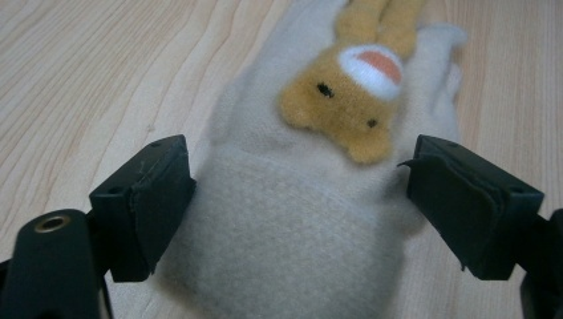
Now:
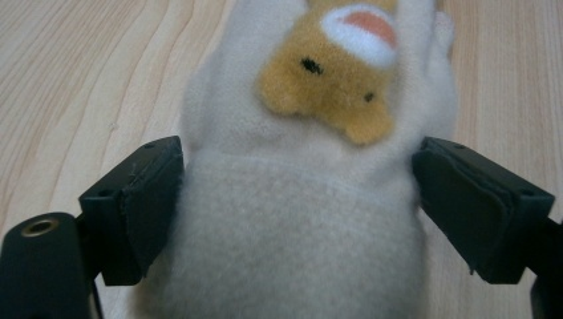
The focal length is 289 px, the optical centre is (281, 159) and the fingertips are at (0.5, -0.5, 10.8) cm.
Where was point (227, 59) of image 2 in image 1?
[259, 73]
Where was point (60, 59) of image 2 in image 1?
[107, 61]
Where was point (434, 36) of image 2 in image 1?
[445, 82]
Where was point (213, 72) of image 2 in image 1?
[245, 82]
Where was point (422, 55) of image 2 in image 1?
[431, 95]
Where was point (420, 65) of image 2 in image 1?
[427, 103]
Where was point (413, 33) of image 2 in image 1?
[424, 75]
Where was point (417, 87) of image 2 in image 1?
[421, 121]
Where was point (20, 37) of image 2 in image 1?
[74, 37]
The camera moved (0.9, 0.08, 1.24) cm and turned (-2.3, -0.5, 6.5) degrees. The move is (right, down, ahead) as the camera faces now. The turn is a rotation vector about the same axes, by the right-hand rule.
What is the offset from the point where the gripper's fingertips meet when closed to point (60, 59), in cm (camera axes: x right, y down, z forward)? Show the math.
Match in image 1: (107, 61)
Lens distortion: small
Corrected for the turn = (107, 61) rotated by (2.3, 0.5, -6.5) degrees = (97, 69)
Parallax in x = 97 - 60 = 37 px
Pixels from centre = 97 - 281 = -184 px
Depth = (focal length * move right - pixels from centre * move ahead) / parallax = (289 * 0.9 - (-184) * 1.24) / 37 = (260.1 - (-228.16)) / 37 = 488.26 / 37 = 13.2 cm
Right of the camera = (x - centre x) * depth / focal length = (60 - 281) * 13.2 / 289 = -10.1 cm
Down from the camera = (y - centre y) * depth / focal length = (59 - 159) * 13.2 / 289 = -4.6 cm
From the fingertips = (right, down, depth) - fingertips = (-10.1, -4.6, 13.2) - (0.5, -0.5, 10.8) = (-10.6, -4.1, 2.4) cm
Would closing now pinch that exact spot? no
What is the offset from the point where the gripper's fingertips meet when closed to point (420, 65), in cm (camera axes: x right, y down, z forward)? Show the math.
Match in image 1: (427, 103)
Lens distortion: small
Corrected for the turn = (427, 103) rotated by (2.3, 0.5, -6.5) degrees = (424, 74)
Parallax in y = 74 - 65 = 9 px, too small to triangulate
Depth by eye ~ 10.8 cm
Right of the camera = (x - centre x) * depth / focal length = (420 - 281) * 10.8 / 289 = 5.2 cm
Down from the camera = (y - centre y) * depth / focal length = (65 - 159) * 10.8 / 289 = -3.5 cm
From the fingertips = (right, down, depth) - fingertips = (5.2, -3.5, 10.8) - (0.5, -0.5, 10.8) = (4.7, -3.0, 0.0) cm
Would closing now pinch that exact spot? no
